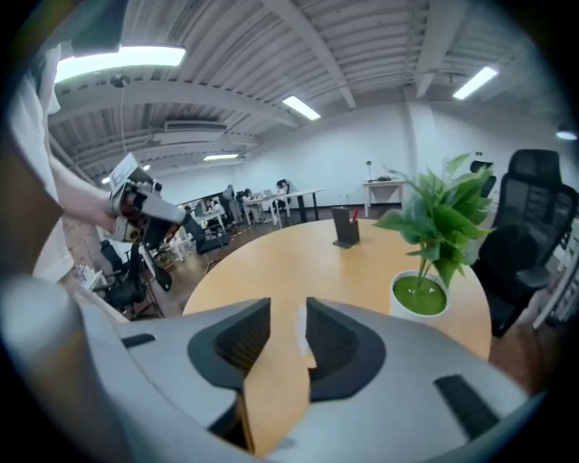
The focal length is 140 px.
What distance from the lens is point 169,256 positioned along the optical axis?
3.273 m

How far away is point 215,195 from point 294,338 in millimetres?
6076

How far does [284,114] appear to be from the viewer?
298.7 centimetres

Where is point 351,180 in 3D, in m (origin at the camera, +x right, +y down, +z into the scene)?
(1.773, -1.373, 3.517)

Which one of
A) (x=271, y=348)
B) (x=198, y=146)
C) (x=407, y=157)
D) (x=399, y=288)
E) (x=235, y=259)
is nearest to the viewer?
(x=399, y=288)

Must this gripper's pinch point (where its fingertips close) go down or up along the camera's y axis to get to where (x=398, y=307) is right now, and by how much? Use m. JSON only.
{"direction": "down", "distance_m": 0.072}

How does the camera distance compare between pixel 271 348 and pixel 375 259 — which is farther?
pixel 375 259

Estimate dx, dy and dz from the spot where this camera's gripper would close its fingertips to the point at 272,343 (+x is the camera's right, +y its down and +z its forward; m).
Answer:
(-0.027, 0.191, 0.133)

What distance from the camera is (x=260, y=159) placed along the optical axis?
4.840m

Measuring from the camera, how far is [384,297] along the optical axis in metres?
0.277

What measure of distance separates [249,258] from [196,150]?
5.362 m

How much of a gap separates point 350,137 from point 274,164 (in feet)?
8.717

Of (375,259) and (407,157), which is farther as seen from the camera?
(407,157)

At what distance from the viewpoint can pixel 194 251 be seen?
10.686 ft

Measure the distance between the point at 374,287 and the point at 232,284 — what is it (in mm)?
467

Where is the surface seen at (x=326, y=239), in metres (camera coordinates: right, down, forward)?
(0.185, 0.050, 0.655)

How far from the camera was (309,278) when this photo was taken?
420mm

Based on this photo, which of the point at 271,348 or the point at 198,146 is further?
the point at 198,146

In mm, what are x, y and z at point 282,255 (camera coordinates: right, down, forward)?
(-26, 118, 598)

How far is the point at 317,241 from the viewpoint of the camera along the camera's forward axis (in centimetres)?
64.8

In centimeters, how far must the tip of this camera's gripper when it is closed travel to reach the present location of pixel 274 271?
40.8

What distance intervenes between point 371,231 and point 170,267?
389.2 cm

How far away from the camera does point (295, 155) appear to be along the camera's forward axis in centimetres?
408.9

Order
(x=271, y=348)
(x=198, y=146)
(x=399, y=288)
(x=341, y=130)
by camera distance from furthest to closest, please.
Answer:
(x=198, y=146) > (x=341, y=130) > (x=271, y=348) > (x=399, y=288)

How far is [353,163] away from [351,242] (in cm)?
365.0

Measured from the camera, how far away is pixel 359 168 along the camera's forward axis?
3.268 meters

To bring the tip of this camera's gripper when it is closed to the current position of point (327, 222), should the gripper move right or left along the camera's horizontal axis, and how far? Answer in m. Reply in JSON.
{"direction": "right", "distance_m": 0.263}
